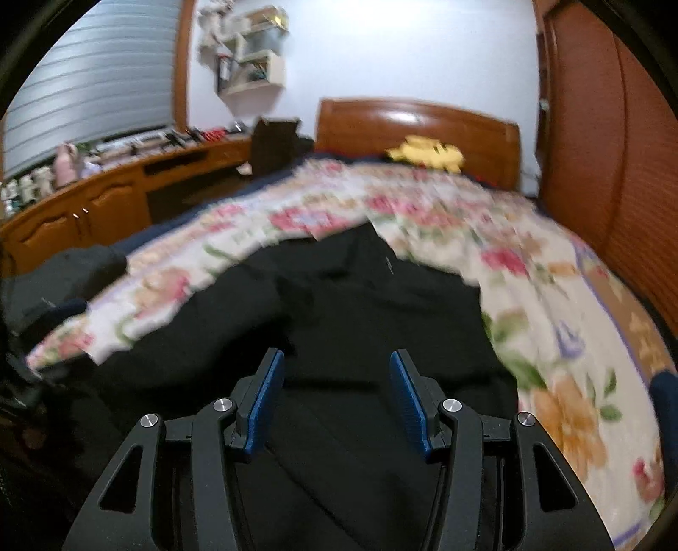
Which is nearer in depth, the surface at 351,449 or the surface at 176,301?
surface at 351,449
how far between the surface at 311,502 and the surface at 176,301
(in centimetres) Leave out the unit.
39.0
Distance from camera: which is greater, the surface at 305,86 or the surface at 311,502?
surface at 305,86
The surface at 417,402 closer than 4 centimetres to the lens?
no
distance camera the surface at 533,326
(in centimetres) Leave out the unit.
36.7
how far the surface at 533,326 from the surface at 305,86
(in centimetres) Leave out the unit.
204.2
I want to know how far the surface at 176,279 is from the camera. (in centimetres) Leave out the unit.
47.0
